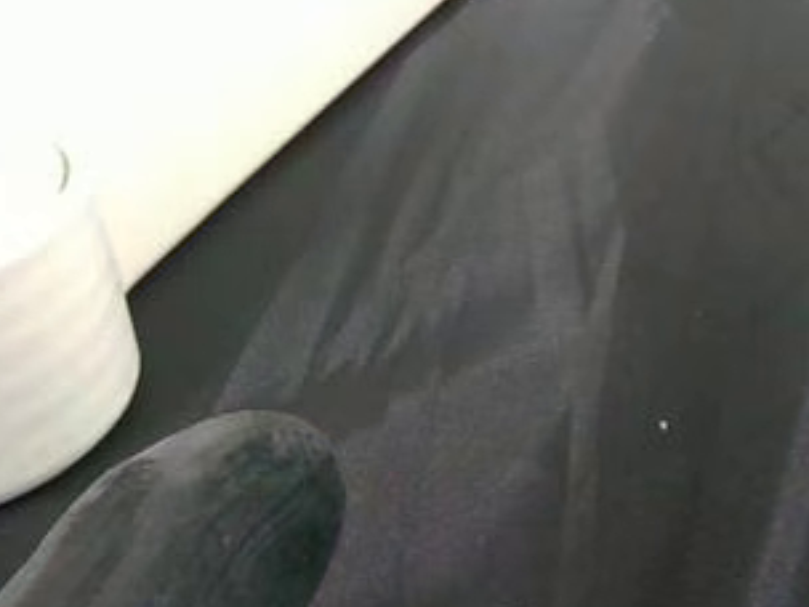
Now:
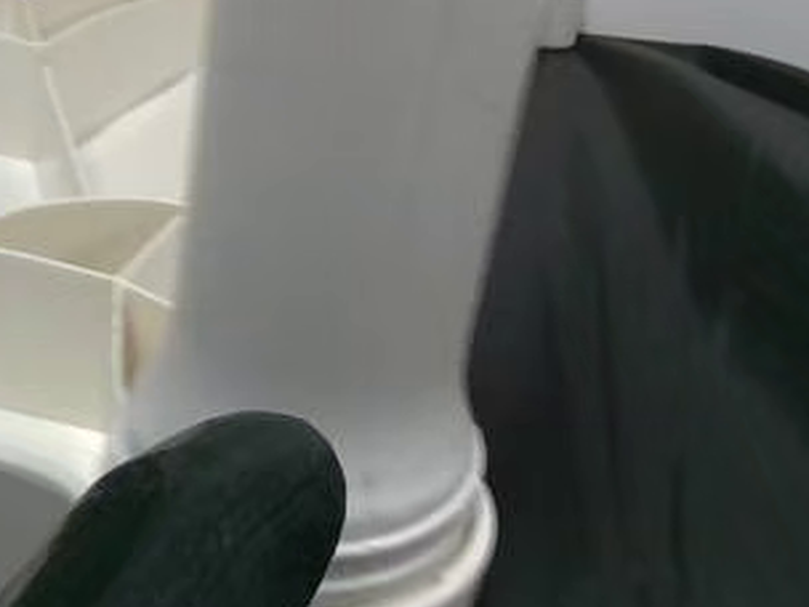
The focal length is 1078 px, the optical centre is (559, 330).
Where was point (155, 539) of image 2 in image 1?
on the gripper
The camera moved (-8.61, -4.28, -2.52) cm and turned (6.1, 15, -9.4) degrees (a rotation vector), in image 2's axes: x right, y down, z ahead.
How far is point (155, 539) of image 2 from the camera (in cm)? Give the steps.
Same point in image 1: it moves with the camera, so can't triangulate
Depth by eye ≈ 7.0 cm
